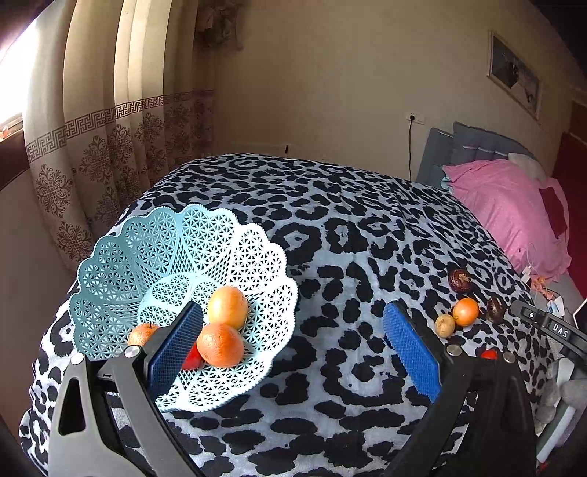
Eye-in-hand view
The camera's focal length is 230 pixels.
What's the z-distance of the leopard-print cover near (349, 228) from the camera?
343 millimeters
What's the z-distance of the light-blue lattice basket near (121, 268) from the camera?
198 millimeters
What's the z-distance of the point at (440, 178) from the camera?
1429 millimeters
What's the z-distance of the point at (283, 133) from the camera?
1547 millimeters
